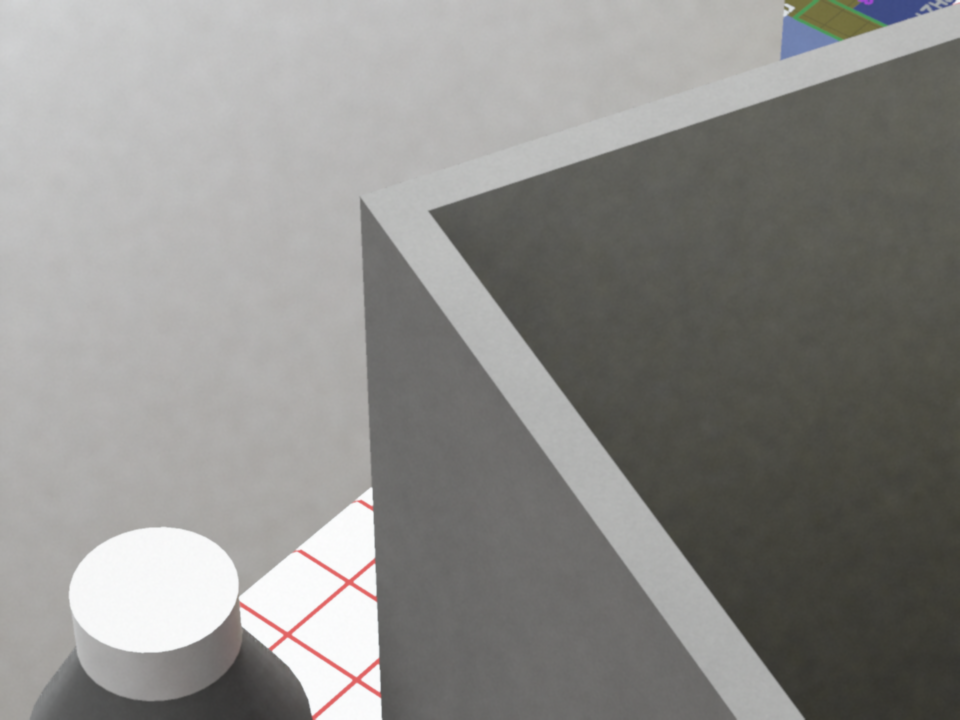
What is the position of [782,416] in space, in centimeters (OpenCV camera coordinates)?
(5.4, 1.0, 57.3)

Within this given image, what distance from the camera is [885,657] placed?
63.8cm

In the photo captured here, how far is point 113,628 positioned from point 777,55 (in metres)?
0.959

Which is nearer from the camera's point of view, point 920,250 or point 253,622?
point 920,250

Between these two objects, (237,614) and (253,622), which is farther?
(253,622)

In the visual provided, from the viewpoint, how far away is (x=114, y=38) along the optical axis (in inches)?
42.58

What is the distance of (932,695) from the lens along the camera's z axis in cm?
65.5

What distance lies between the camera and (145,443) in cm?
120.9

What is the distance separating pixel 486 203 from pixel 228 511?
0.786 m

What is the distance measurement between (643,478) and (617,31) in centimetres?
80.1

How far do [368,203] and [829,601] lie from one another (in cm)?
16.1

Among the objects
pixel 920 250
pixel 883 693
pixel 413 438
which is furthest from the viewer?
pixel 883 693

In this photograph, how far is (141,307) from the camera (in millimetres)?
1166

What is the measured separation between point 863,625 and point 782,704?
0.673 ft

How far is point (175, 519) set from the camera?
125.0cm

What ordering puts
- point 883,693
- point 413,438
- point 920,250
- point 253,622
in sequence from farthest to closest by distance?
point 253,622
point 883,693
point 920,250
point 413,438

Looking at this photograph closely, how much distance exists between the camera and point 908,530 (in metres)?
0.613

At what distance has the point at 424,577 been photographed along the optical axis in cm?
53.5

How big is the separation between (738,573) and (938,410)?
48 mm

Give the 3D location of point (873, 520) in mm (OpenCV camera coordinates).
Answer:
(75, 31, 606)

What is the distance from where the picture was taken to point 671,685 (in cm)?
44.2

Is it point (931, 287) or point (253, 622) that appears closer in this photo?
point (931, 287)

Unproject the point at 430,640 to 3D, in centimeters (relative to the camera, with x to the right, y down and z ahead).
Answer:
(-0.8, 4.8, 54.3)
